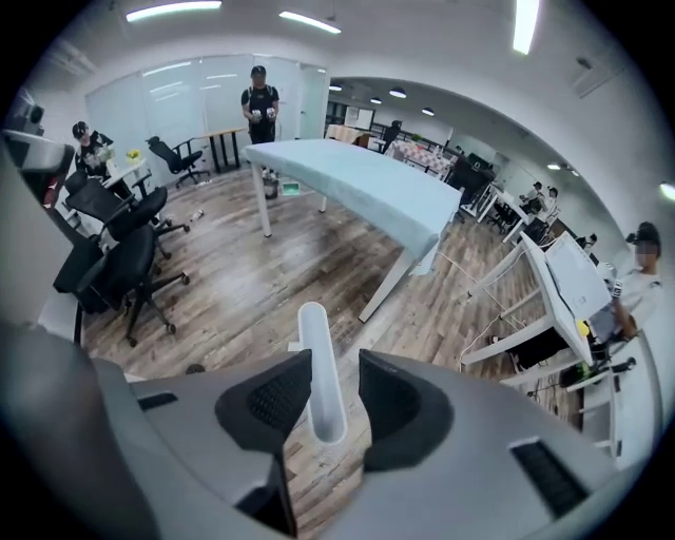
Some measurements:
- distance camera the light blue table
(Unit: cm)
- Looks like 51.6 cm.
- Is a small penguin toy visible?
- no
